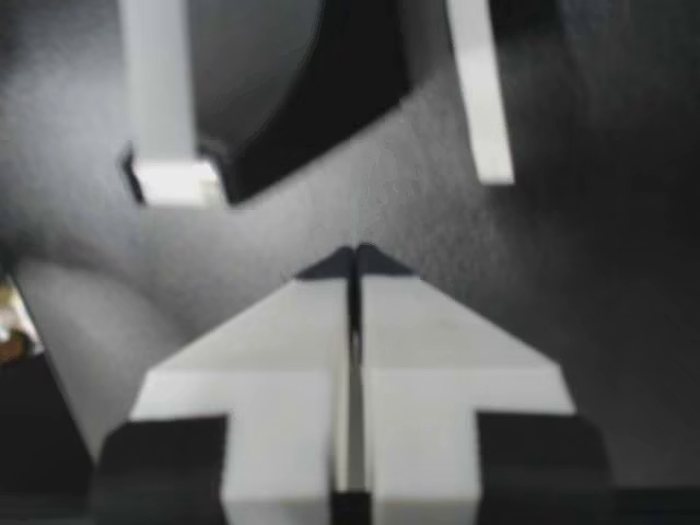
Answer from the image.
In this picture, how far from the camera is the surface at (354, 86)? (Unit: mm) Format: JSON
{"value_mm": 130}

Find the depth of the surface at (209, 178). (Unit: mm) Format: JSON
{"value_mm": 123}

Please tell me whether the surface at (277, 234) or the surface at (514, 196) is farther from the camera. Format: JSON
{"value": "surface at (277, 234)"}

